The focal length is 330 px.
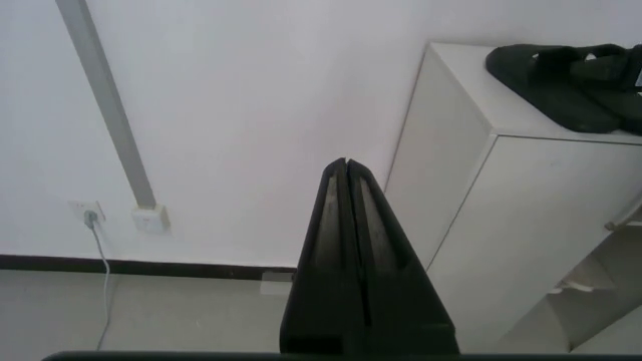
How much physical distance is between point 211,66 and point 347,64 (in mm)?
274

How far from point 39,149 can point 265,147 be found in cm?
55.4

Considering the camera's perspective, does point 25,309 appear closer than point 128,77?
No

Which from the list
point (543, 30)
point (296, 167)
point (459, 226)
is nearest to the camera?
point (459, 226)

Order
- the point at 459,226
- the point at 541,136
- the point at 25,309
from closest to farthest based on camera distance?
the point at 541,136
the point at 459,226
the point at 25,309

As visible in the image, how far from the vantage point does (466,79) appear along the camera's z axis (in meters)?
0.495

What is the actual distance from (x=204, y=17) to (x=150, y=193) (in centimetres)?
49.3

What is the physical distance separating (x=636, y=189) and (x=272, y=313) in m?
0.957

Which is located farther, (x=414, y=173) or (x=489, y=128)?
(x=414, y=173)

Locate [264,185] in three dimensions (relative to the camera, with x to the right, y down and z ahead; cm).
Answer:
(-14.5, 0.3, 86.7)

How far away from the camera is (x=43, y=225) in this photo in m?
0.983

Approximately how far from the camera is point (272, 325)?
1036 mm

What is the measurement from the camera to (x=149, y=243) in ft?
3.380

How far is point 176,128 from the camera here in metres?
0.753

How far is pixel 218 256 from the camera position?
3.516 feet

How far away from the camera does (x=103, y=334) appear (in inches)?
39.53

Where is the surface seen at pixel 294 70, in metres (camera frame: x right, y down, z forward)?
(-0.050, -0.230, 0.666)

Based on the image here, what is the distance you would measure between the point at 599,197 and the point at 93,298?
4.418 ft

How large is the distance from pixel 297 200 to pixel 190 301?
1.756 ft

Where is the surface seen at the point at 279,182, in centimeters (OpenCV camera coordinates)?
(-10.4, -0.5, 86.2)

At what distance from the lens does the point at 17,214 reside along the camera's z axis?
3.129 ft

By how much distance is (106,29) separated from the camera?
2.015ft

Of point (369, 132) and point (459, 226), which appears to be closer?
point (459, 226)
